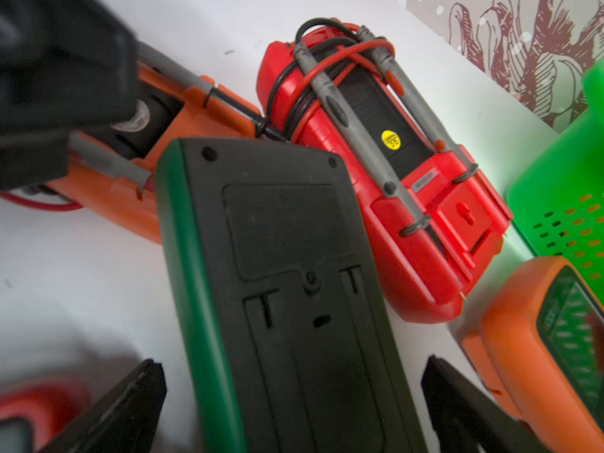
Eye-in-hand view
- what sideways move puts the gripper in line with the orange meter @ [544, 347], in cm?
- right 11.3 centimeters
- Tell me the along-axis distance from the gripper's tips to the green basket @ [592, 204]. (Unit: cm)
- ~9.4 centimeters
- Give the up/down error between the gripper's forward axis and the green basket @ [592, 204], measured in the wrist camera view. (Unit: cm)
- up 1.9 centimeters
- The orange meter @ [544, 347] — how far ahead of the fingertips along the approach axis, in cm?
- ~2.3 centimeters
